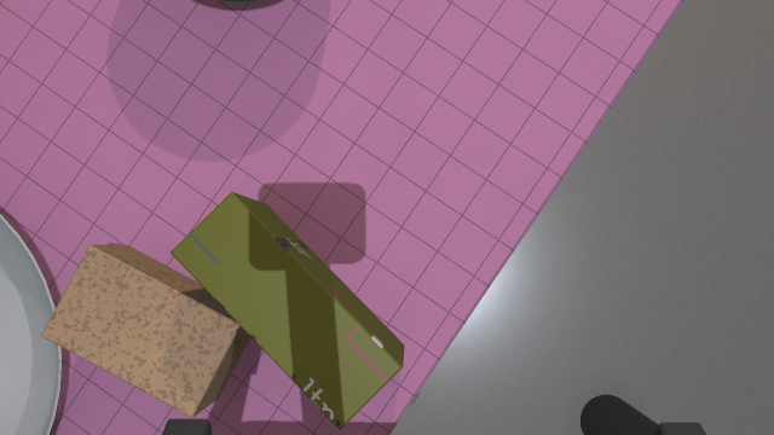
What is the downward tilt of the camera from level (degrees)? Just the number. 86
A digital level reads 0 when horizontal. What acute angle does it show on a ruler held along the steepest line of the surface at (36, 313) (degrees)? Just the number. 28
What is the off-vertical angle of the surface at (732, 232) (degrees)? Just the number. 90
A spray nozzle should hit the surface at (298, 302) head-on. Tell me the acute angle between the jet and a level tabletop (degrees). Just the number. 90
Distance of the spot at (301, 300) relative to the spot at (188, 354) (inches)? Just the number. 2.8
